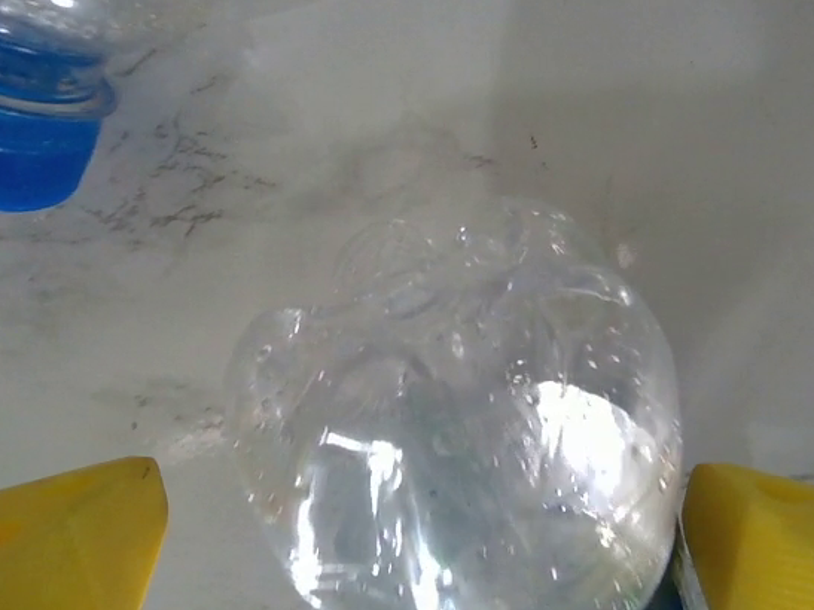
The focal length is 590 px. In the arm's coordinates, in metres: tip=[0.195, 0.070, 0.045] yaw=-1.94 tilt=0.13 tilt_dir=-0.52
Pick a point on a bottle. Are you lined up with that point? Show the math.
Bottle: at (454, 432)
Spot straight below the gripper: (425, 492)
Error right in the picture ≈ 0.006 m
Error up in the picture ≈ 0.008 m
Picture right, in the arm's axes = (cos(yaw), sin(yaw)) = (cos(-1.94), sin(-1.94)) = (-0.361, -0.933)
Picture up, in the arm's axes = (-sin(yaw), cos(yaw)) = (0.933, -0.361)
Move = error right × picture right + error up × picture up = 0.006 × (-0.361, -0.933) + 0.008 × (0.933, -0.361) = (0.005, -0.008) m
Goal = tip + move = (0.195, 0.070) + (0.005, -0.008) = (0.200, 0.062) m
Distance to move = √(0.005² + (-0.008)²) = 0.009 m
Lined up (within 0.02 m)? 0.009 < 0.02, so yes
